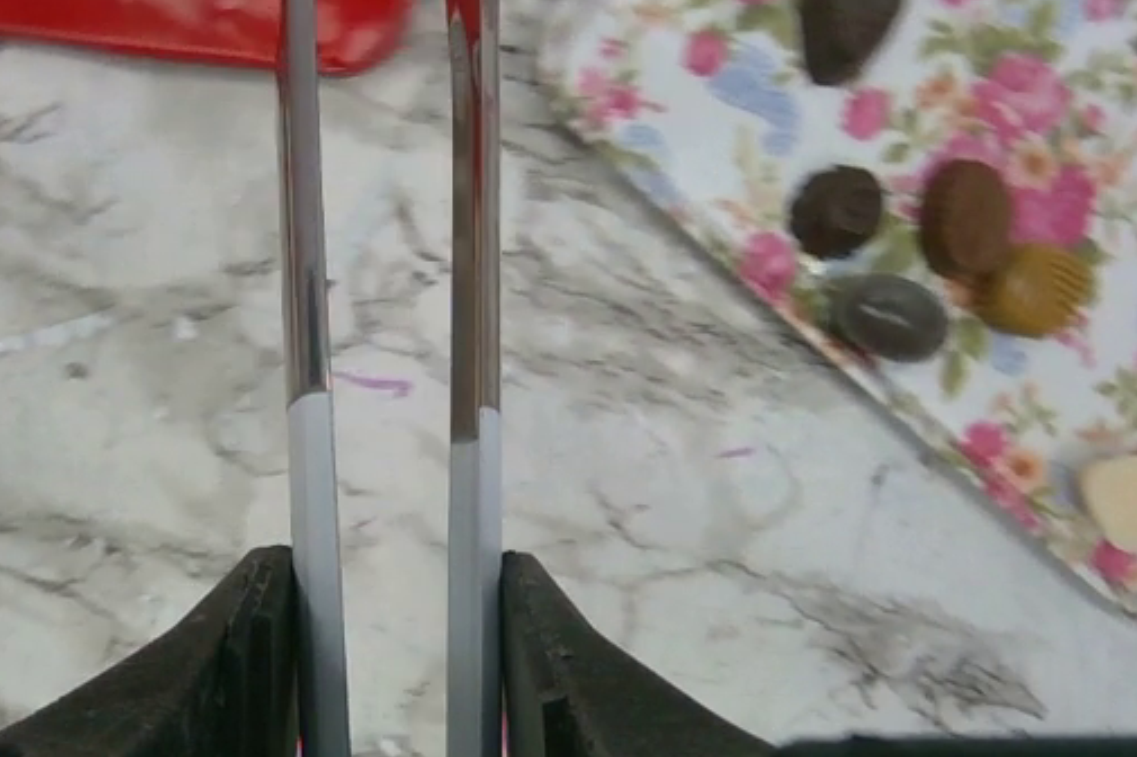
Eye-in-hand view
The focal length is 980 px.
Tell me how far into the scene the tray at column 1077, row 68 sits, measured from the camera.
30.0 centimetres
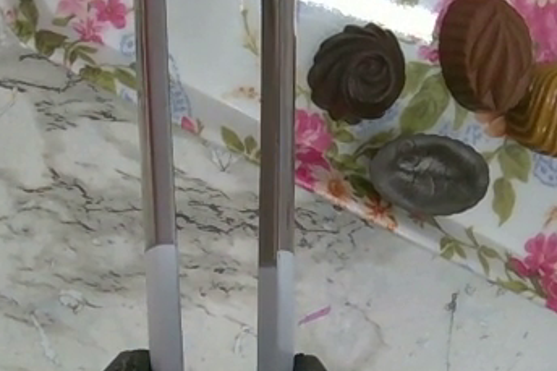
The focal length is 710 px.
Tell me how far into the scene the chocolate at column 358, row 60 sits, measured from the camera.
19.8 centimetres
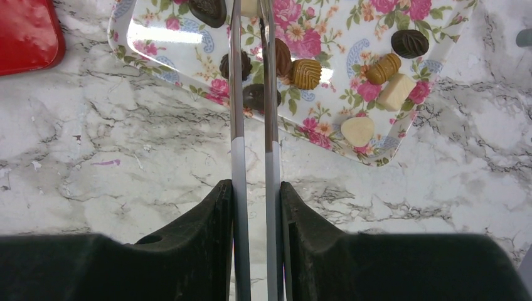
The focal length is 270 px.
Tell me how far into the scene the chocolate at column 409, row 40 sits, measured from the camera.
26.0 centimetres
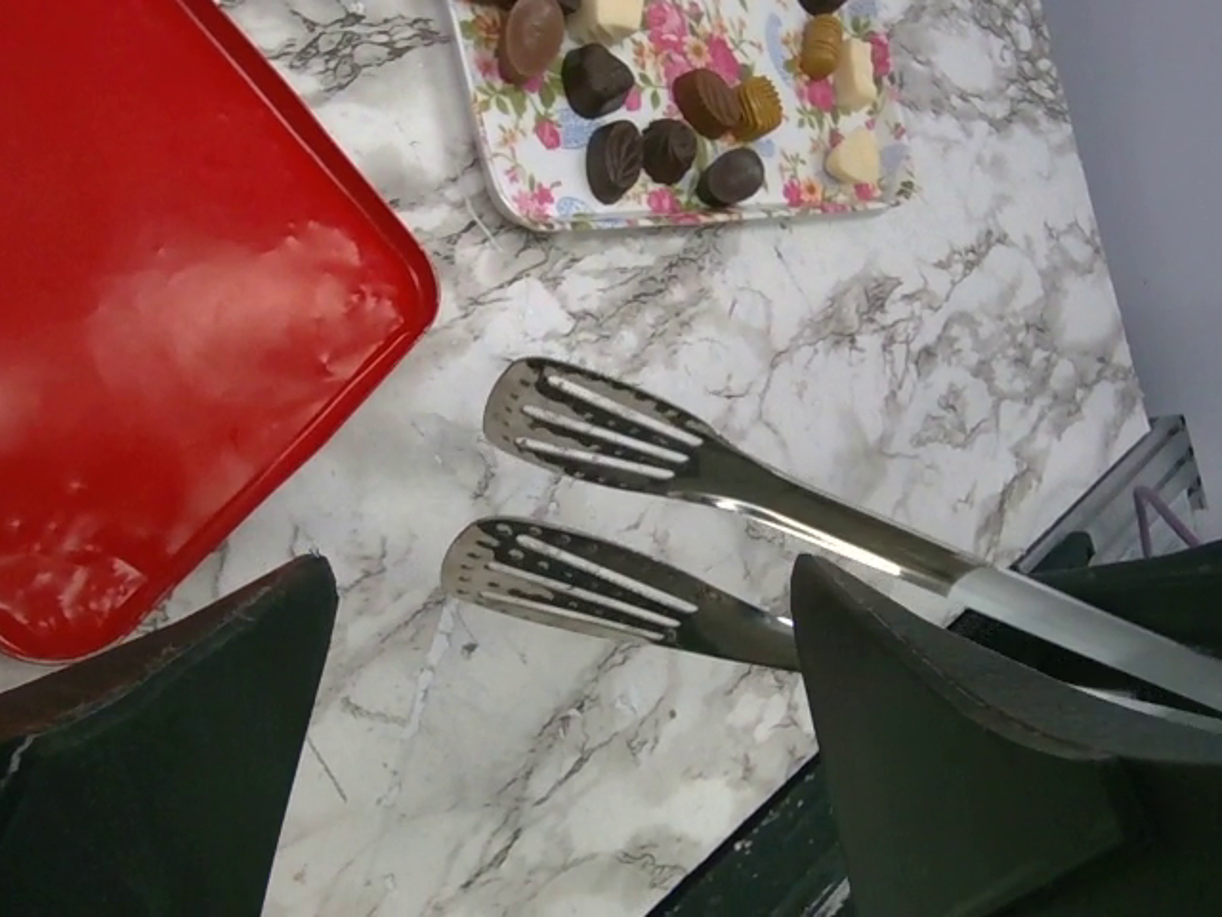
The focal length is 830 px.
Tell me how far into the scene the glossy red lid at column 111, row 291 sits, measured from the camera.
25.3 centimetres
